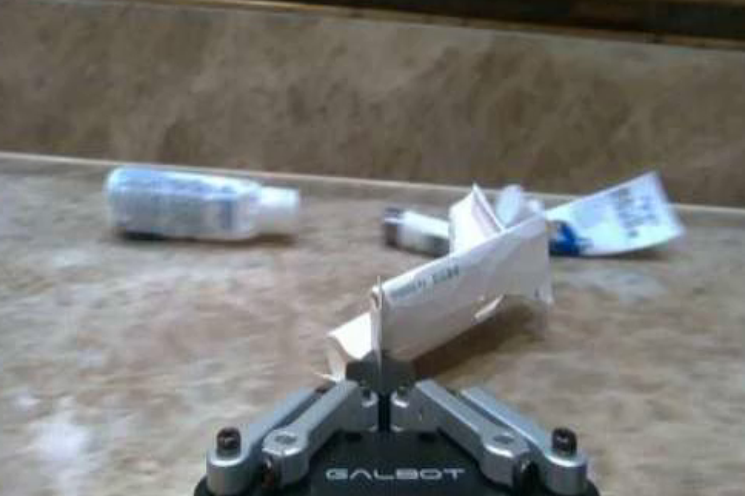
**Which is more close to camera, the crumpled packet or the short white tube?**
The crumpled packet.

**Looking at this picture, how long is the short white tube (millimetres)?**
Roughly 136mm.

